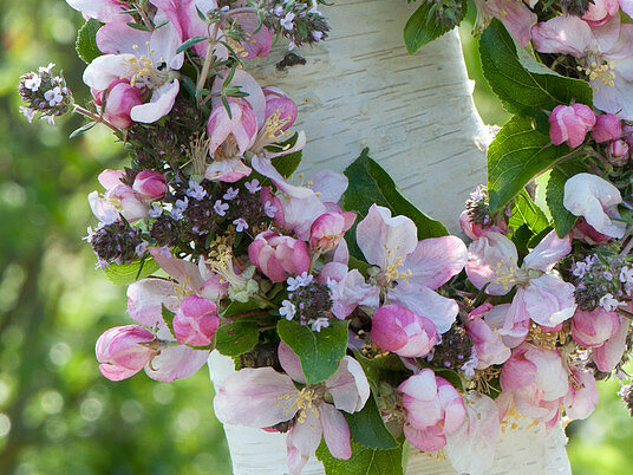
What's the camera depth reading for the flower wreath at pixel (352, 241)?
46.3 centimetres
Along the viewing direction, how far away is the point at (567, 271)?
46.4 centimetres
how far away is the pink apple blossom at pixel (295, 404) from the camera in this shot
43.9 centimetres
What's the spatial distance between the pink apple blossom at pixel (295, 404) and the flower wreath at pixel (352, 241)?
5.1 centimetres
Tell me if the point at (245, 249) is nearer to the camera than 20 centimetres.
nope
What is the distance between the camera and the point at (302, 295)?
42.7 centimetres
